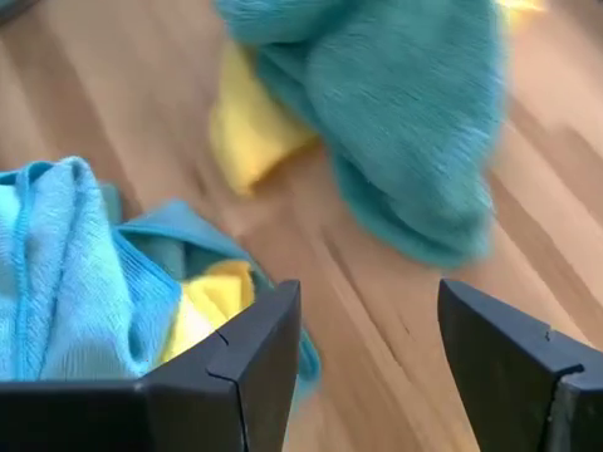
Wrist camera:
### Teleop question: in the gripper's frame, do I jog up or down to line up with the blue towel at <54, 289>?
down

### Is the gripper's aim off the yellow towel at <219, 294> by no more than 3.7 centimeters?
no

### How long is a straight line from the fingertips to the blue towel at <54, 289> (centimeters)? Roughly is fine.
16 centimeters

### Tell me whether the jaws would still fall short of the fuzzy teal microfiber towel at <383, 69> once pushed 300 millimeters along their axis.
no

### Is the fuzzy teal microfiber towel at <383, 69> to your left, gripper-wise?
no

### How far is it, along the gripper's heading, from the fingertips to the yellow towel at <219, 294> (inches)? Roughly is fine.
3 inches

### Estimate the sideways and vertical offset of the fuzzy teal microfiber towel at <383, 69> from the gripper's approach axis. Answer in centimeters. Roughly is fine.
1 centimeter to the right, 6 centimeters up

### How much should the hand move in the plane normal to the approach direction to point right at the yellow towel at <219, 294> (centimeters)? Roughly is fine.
7 centimeters left, 5 centimeters down

